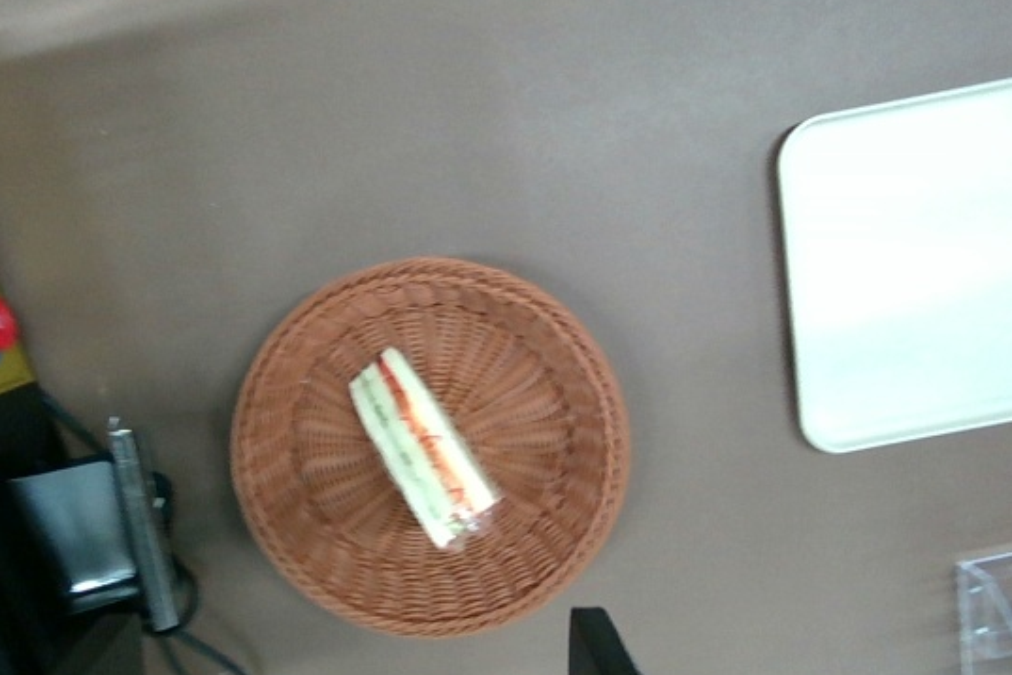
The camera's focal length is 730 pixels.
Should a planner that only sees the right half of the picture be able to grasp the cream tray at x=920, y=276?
yes
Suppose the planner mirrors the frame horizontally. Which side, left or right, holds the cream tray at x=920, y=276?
left
